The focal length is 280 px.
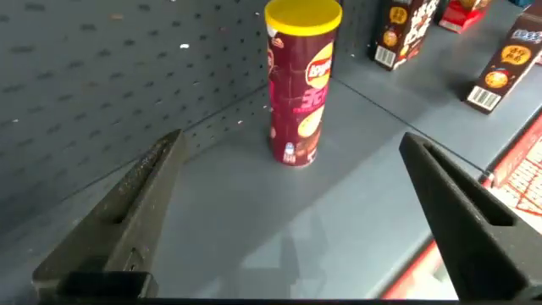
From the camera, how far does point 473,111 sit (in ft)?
1.56

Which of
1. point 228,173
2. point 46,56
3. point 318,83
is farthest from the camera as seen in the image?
point 228,173

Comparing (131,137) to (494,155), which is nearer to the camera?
(131,137)

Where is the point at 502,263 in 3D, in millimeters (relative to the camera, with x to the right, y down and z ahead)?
(57, 26, 69)

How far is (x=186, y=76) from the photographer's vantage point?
0.33 meters

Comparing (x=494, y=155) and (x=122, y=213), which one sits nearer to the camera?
(x=122, y=213)

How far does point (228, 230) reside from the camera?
0.34 metres

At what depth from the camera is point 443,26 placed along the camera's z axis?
62.9cm

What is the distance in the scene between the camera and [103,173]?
13.24 inches

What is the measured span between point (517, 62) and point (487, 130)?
107mm

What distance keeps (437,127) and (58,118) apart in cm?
50.5

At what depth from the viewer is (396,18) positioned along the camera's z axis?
466 mm

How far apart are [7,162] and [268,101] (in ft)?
1.05

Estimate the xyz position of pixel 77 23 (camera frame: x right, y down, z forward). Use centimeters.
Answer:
(-15.7, -10.7, 22.1)

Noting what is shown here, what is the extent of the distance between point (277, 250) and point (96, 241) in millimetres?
275

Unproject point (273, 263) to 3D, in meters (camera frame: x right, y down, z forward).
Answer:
(0.000, 0.121, 0.317)

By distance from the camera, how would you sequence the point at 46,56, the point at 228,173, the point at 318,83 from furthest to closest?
the point at 228,173
the point at 318,83
the point at 46,56

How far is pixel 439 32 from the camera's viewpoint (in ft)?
2.02

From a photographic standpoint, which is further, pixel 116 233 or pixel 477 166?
pixel 477 166

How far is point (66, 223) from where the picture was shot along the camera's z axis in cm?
34.3

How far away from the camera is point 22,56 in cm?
21.1

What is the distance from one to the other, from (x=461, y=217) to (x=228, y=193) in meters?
0.31

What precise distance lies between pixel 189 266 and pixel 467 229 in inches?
11.66
